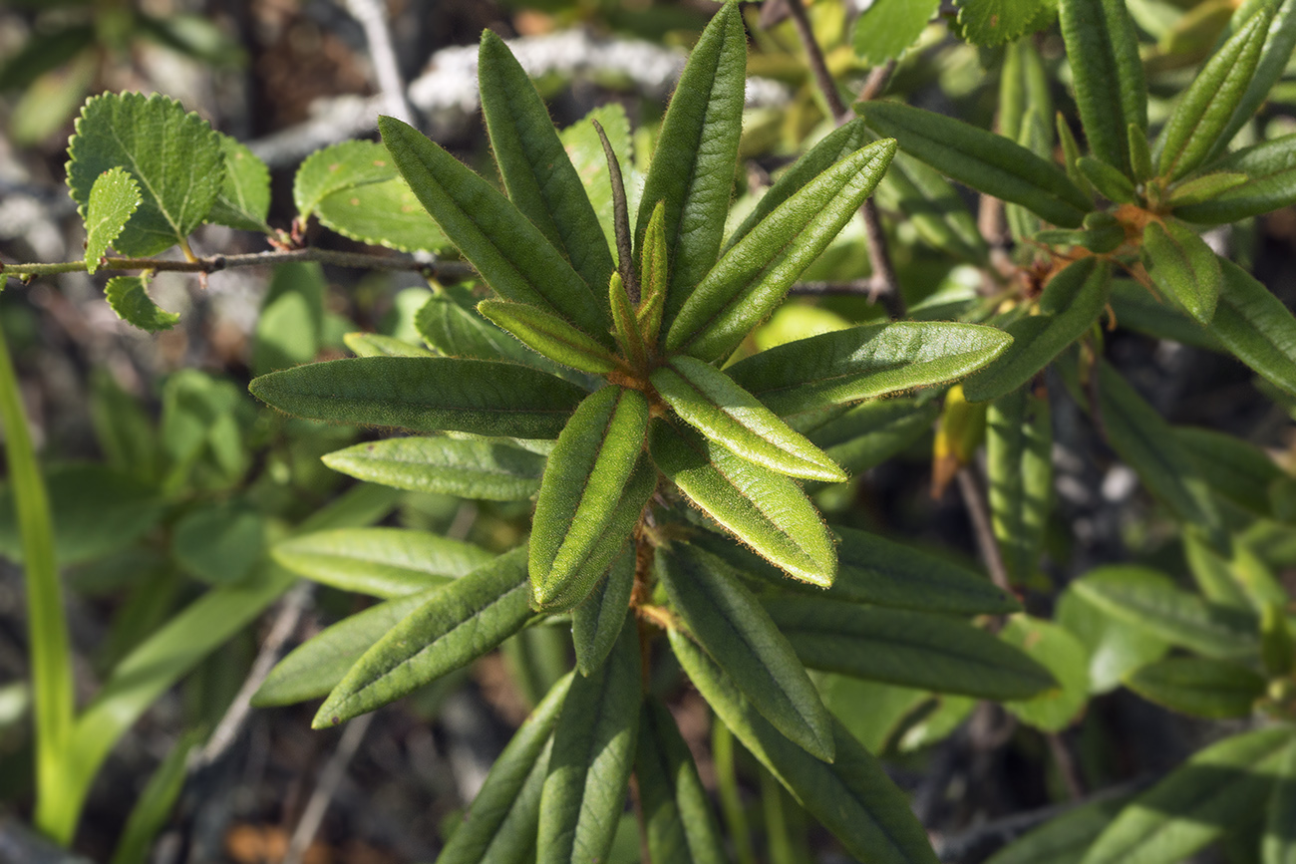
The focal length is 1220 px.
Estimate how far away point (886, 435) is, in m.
0.159
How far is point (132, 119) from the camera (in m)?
0.140
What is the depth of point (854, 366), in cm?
11.9
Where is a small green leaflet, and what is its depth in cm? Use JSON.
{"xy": [152, 162], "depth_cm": 14.0}
